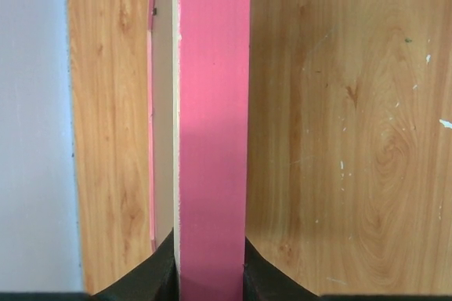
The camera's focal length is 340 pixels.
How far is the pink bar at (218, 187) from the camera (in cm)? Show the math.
Actual size ~ 1.9 cm
Opposite edges: (178, 187), (245, 187)
Size in the image = 245 - 178 = 67 px
Depth = focal length * actual size / size in the image = 340 * 1.9 / 67 = 9.6 cm
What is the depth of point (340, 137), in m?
0.364
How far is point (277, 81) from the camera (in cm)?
39.7
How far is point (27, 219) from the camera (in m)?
0.610
